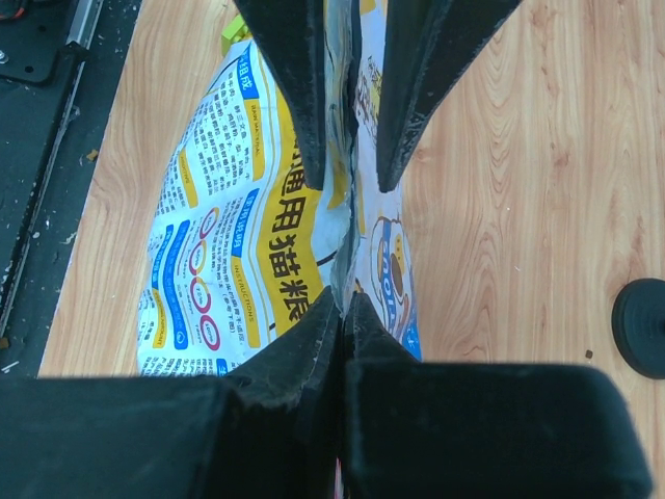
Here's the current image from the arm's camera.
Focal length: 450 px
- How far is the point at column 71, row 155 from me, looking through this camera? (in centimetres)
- About 40.7 cm.
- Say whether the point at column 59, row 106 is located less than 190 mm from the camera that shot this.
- no
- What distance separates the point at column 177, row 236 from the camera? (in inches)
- Close to 10.0 in.
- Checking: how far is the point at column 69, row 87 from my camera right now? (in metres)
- It's about 0.406 m away.
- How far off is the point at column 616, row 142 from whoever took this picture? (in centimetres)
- Roughly 51.4 cm from the viewpoint.
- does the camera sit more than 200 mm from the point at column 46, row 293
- yes
